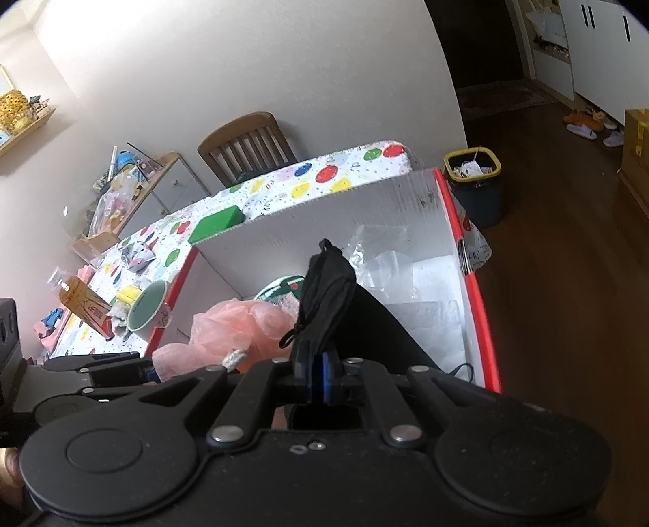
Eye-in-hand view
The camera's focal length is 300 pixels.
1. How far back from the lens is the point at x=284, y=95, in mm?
approximately 1029 millimeters
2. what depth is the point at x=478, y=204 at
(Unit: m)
approximately 1.050 meters
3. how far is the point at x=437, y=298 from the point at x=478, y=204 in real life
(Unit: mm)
approximately 992 millimeters
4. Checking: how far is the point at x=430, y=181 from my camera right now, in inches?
approximately 8.9 inches
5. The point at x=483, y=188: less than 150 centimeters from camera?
yes
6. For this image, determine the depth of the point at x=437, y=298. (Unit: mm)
approximately 263 millimeters
